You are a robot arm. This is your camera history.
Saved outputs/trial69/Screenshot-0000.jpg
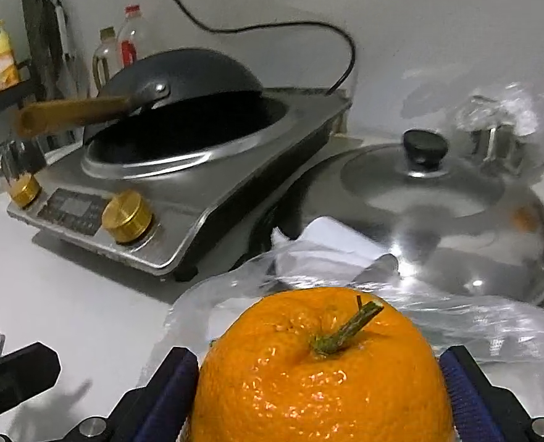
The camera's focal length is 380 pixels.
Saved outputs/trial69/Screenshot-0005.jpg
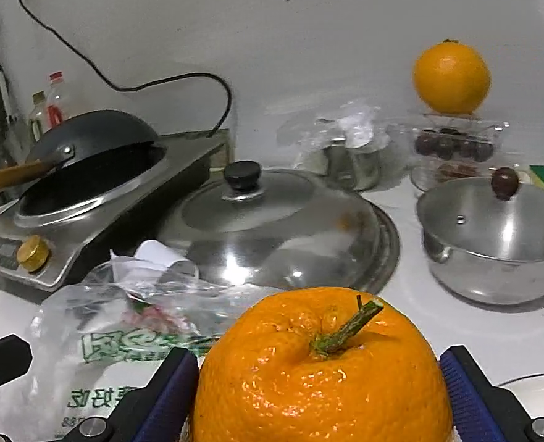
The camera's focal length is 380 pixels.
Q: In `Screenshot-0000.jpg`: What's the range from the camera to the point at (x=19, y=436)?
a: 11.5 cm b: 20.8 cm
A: b: 20.8 cm
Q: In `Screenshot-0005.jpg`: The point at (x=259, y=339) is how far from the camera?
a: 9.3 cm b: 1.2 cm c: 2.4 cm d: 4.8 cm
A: a: 9.3 cm
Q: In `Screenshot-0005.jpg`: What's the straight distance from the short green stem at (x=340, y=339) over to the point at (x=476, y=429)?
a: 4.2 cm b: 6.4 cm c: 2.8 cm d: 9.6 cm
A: a: 4.2 cm
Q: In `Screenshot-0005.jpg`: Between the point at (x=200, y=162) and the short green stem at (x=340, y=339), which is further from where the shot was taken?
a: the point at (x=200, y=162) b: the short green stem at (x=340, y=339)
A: a: the point at (x=200, y=162)
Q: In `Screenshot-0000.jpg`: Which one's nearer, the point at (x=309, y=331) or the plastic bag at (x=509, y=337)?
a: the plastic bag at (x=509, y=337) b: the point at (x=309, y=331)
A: b: the point at (x=309, y=331)
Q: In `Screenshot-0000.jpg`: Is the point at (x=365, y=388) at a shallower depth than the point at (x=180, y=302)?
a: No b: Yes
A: b: Yes
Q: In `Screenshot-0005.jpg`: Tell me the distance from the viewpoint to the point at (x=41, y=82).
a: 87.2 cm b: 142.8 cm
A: a: 87.2 cm
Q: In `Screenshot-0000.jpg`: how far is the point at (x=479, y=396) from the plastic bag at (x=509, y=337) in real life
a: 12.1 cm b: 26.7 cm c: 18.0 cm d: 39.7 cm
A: a: 12.1 cm
